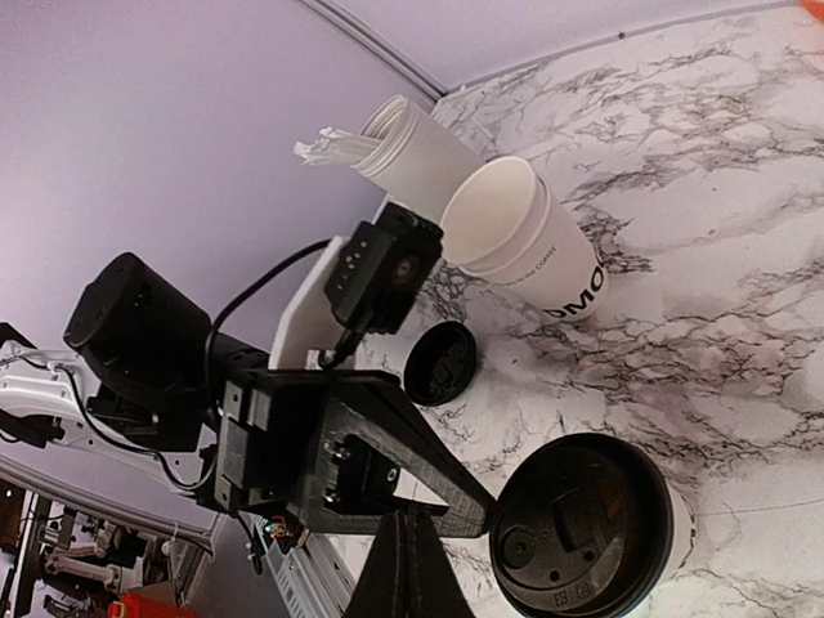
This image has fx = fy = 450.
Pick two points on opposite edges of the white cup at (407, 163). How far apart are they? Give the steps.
Physical size ≈ 9.8 cm
Edges: (387, 191), (439, 124)
Size in pixels = √((439 − 387)² + (191 − 124)²) = 85 px
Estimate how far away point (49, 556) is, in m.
0.889
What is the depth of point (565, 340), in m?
0.347
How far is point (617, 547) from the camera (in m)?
0.135
